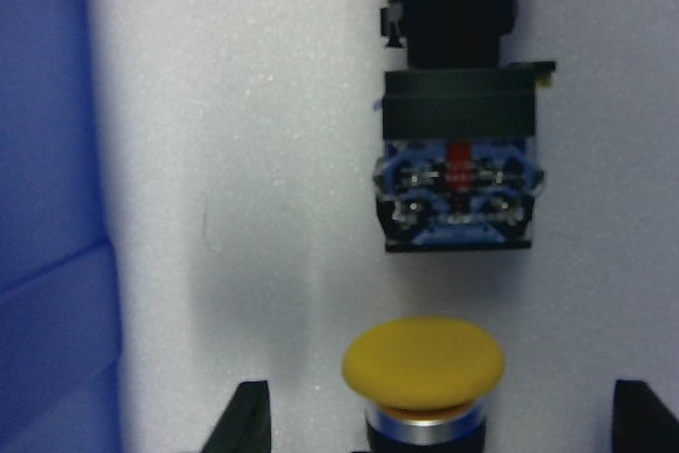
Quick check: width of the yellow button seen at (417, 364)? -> 3.9 centimeters
